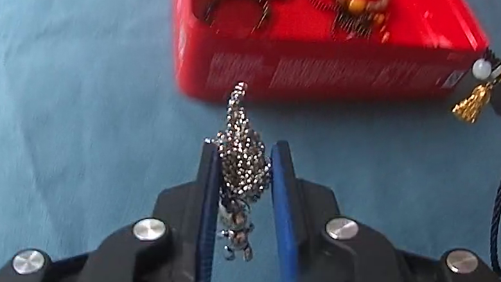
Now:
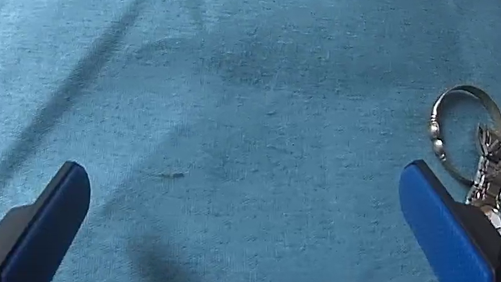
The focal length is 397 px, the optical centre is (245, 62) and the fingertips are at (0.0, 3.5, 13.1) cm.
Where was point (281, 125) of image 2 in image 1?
out of view
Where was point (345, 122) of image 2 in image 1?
out of view
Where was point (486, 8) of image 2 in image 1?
[359, 205]
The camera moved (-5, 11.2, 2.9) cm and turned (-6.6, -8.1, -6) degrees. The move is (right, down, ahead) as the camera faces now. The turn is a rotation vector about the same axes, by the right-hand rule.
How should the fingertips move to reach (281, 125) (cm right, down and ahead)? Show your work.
Same point in image 1: out of view, so can't triangulate
Depth ≈ 15.5 cm
Right of the camera = (x − centre x) × depth / focal length = (281 − 245) × 15.5 / 397 = 1.4 cm
Down from the camera = (y − centre y) × depth / focal length = (125 − 62) × 15.5 / 397 = 2.5 cm
Offset = (right, down, depth) − fingertips = (1.4, 2.5, 15.5) − (0.0, 3.5, 13.1) = (1.4, -1.0, 2.4) cm
Is that point where the fingertips would close? no
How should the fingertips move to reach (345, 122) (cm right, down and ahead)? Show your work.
Same point in image 1: out of view, so can't triangulate
Depth ≈ 16.0 cm
Right of the camera ≈ 4.2 cm
Down from the camera ≈ 2.5 cm
Offset = (right, down, depth) − fingertips = (4.2, 2.5, 16.0) − (0.0, 3.5, 13.1) = (4.2, -1.0, 2.9) cm
Is that point where the fingertips would close? no
